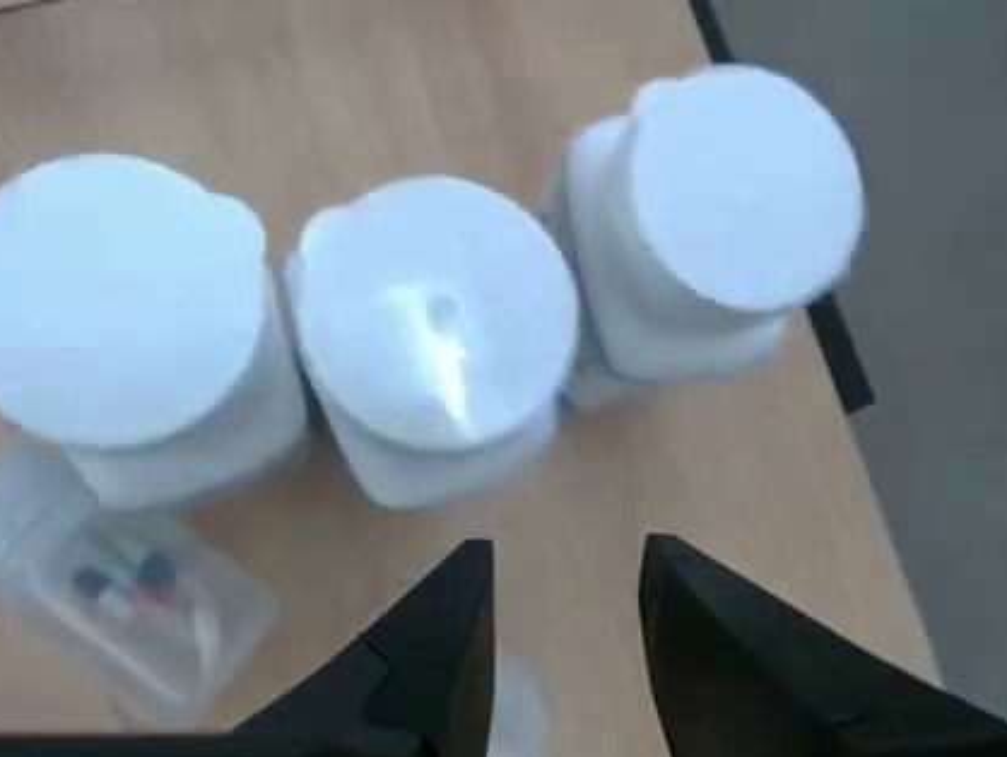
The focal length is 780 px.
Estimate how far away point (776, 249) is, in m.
0.118
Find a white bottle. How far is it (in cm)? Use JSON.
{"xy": [116, 336], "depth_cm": 9.8}
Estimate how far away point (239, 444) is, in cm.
11.8
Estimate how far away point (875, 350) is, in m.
1.358
